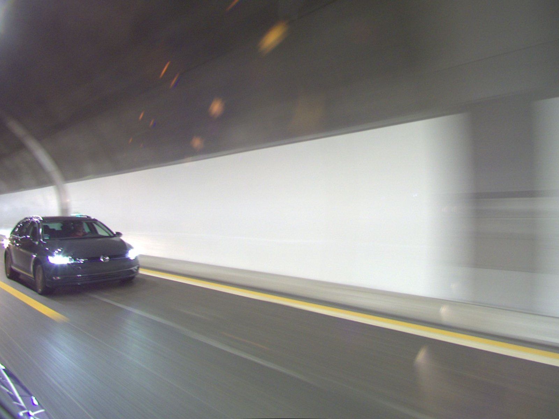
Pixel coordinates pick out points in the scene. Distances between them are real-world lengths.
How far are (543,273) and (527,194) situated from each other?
3.74 ft

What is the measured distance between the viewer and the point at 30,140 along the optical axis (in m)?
17.3

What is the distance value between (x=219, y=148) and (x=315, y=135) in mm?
3161

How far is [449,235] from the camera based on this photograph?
5875 mm

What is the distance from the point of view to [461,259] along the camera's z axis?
570 centimetres

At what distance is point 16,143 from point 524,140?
22222mm

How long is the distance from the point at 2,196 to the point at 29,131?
549 inches

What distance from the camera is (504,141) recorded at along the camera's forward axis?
5.29 metres

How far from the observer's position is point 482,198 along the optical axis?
5589 millimetres

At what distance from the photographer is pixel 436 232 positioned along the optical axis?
19.8ft

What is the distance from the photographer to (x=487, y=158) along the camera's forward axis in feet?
18.0

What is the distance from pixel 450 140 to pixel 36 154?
19.9 metres

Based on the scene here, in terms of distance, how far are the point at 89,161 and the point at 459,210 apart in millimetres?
14619

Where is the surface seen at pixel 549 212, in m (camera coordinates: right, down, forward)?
(3.91, 0.05, 4.99)

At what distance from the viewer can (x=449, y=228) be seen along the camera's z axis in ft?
19.4

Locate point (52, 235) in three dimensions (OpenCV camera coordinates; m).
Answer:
(-5.46, 0.61, 8.50)

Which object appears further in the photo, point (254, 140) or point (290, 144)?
point (254, 140)

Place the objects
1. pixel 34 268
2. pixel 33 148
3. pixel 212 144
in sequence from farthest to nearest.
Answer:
pixel 33 148 → pixel 212 144 → pixel 34 268

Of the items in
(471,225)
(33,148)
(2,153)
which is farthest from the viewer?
(2,153)

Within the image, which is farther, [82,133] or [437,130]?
[82,133]

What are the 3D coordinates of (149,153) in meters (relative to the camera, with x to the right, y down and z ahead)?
(-4.38, -1.84, 11.84)

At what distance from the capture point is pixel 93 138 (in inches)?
535

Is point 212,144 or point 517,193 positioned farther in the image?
point 212,144
